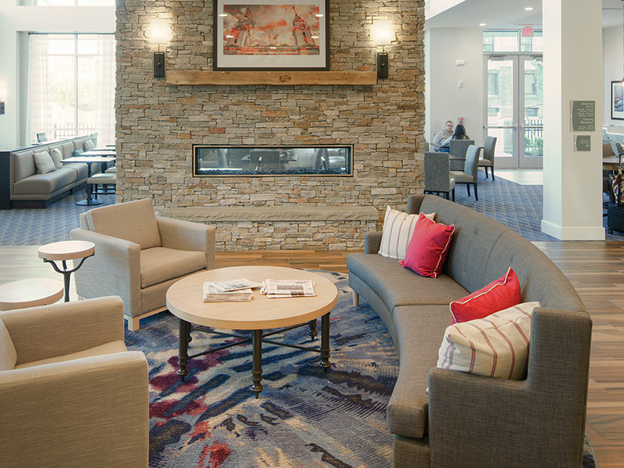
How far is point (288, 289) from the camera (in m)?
3.725
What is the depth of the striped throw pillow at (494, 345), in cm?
233.8
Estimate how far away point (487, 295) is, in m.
2.758
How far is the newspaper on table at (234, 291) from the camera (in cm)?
367.2
